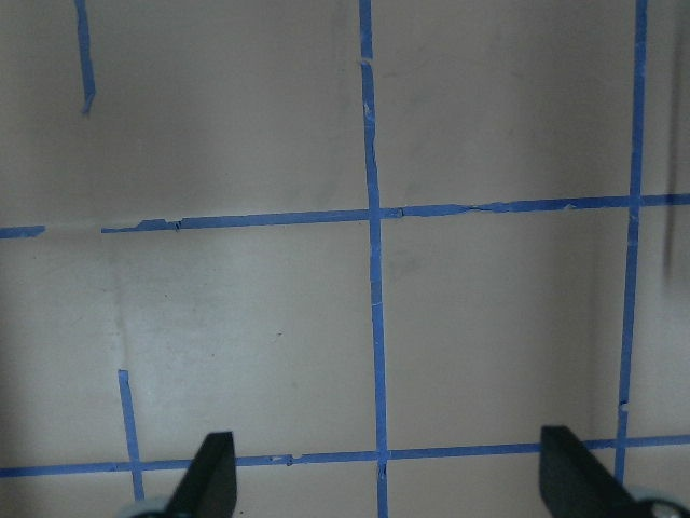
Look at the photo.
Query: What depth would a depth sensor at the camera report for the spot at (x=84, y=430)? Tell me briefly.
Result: Depth: 48.7 centimeters.
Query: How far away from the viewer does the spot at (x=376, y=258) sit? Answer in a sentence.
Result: The spot at (x=376, y=258) sits about 46.0 centimeters away.
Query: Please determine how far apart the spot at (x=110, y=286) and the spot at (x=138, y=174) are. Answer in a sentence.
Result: I get 10.8 centimeters.
